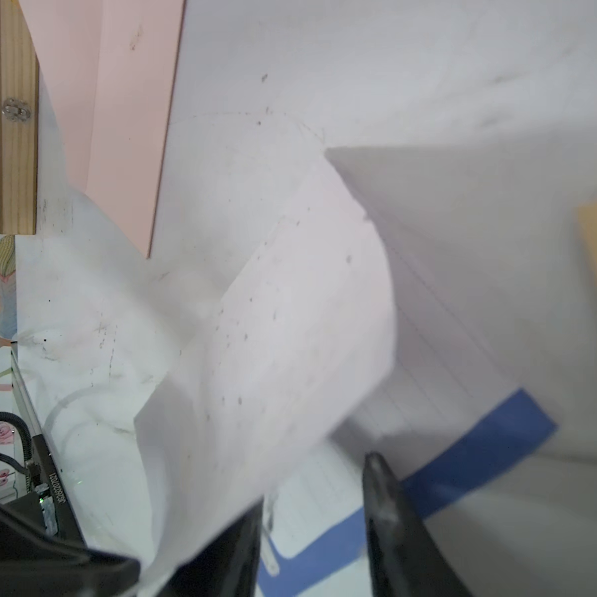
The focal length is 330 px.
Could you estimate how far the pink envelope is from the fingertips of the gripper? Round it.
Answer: Close to 25cm.
